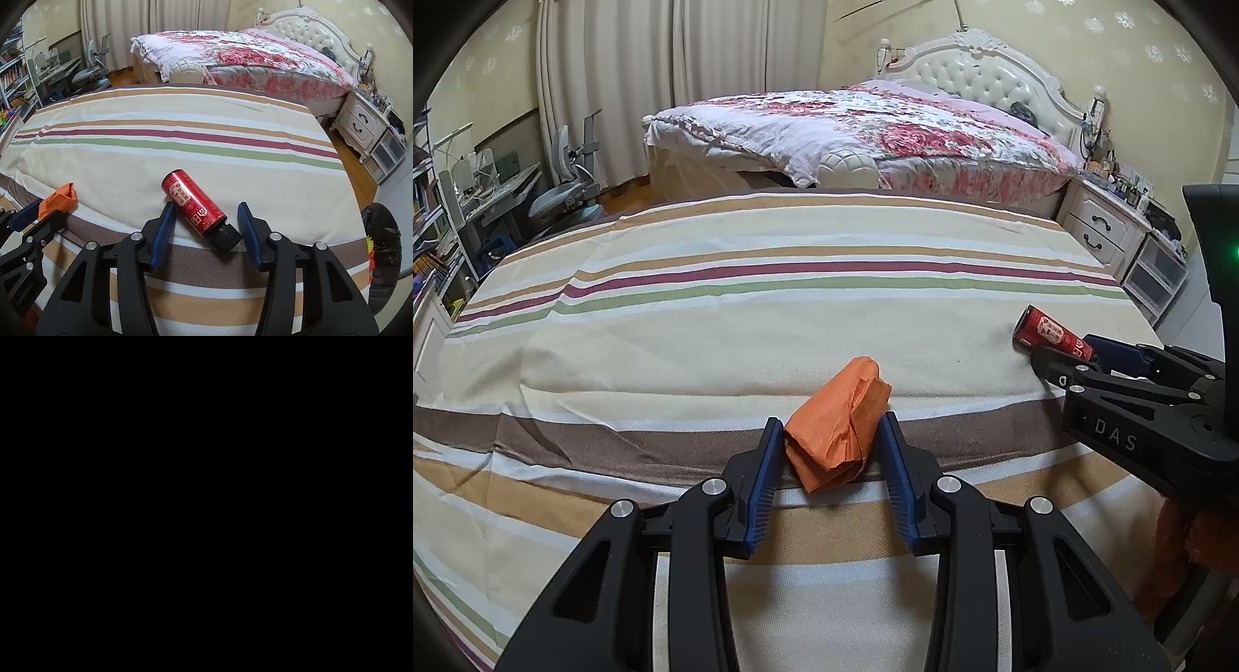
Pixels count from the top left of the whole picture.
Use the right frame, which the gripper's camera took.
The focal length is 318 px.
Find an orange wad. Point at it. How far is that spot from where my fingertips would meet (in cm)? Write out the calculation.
Where the fingertips would meet: at (829, 429), depth: about 13.1 cm
Orange wad: at (837, 425), depth: about 11.2 cm
Forward = object depth - fingertip depth = 11.2 - 13.1 = -1.9 cm
Right of the fingertips: about 0.3 cm
Down from the fingertips: about -0.7 cm
Total distance = sqrt(forward^2 + right^2 + down^2) = sqrt((-1.9)^2 + 0.3^2 + (-0.7)^2) = 2.0 cm
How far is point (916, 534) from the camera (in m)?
0.064
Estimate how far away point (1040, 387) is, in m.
0.152
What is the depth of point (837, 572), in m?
0.095
